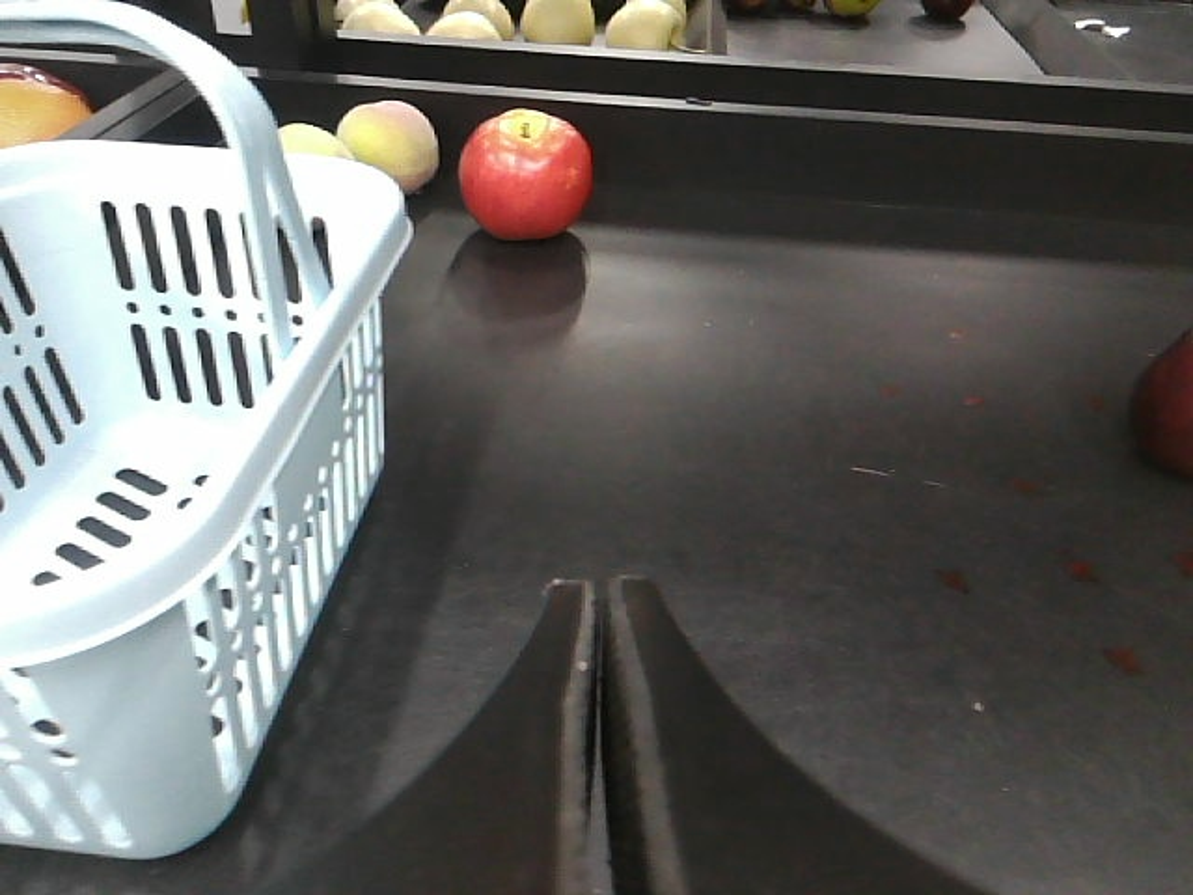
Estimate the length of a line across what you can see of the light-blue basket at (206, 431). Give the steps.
Real size ≈ 25.0 cm
Edge pixels: (206, 43), (206, 836)
Apparent size = 836 - 43 = 793 px
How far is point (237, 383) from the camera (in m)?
0.50
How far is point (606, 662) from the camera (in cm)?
9.8
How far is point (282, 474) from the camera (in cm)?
31.4
